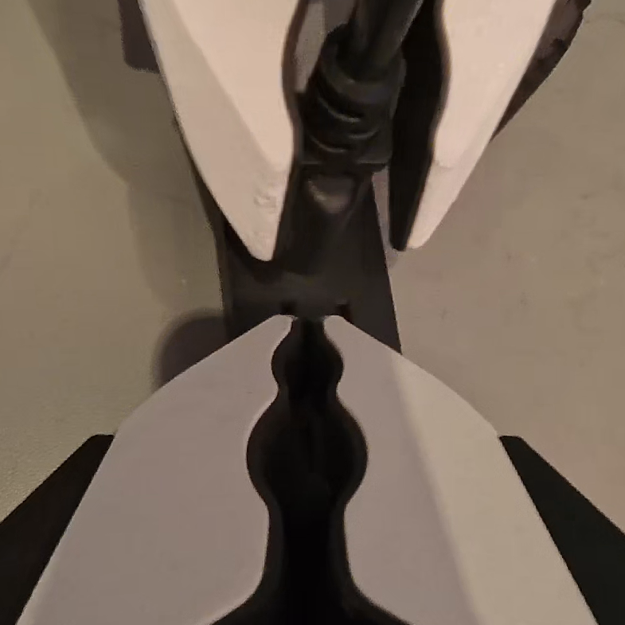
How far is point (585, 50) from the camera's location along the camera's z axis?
222 mm

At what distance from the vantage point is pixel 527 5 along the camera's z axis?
0.384ft

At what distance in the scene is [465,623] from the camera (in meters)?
0.066

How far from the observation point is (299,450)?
121 millimetres

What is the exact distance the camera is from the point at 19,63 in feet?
0.590

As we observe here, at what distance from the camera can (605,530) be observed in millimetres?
79

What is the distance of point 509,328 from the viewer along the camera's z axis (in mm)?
185

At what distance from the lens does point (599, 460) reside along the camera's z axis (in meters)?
0.177
